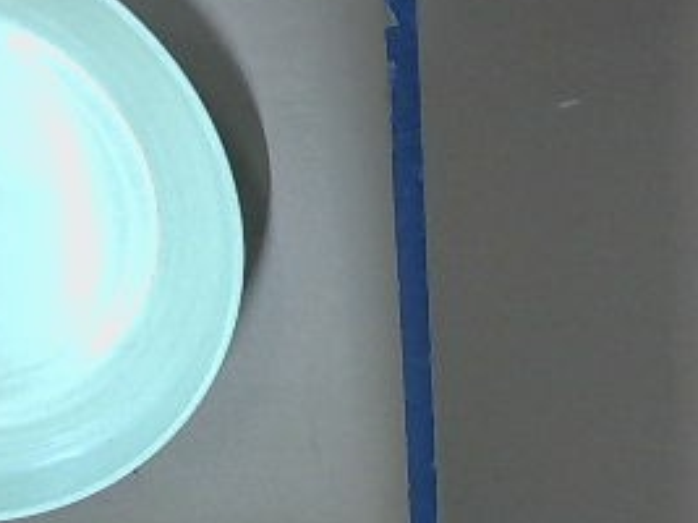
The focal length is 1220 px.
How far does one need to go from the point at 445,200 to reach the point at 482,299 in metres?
0.04

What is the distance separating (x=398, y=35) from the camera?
14.51 inches

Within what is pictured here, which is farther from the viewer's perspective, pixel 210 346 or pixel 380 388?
pixel 380 388

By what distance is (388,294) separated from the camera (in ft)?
1.31

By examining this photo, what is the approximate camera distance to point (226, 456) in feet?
1.40

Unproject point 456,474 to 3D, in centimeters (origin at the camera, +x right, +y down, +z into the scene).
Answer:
(3.7, 7.4, 42.6)

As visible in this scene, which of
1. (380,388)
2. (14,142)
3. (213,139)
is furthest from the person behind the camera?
(380,388)

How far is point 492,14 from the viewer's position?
1.199ft

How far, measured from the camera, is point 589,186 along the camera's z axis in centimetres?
38.5

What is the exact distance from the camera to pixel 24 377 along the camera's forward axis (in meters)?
0.41

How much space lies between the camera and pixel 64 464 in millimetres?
406

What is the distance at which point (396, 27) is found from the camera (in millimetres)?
367

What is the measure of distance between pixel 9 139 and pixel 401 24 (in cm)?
12.5

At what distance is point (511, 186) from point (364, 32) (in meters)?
0.07

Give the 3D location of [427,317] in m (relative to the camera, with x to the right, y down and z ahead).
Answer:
(0.026, 0.019, 0.404)

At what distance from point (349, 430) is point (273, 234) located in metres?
0.08

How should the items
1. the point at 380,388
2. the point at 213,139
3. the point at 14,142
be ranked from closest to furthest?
the point at 213,139 → the point at 14,142 → the point at 380,388

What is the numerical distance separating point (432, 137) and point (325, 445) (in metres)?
0.12

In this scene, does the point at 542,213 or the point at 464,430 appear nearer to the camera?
the point at 542,213

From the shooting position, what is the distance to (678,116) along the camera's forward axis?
0.38m

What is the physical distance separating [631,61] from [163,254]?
0.16 metres

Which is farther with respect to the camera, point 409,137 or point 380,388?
point 380,388

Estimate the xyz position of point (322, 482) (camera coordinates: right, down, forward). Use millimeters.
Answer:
(-9, 77, 428)
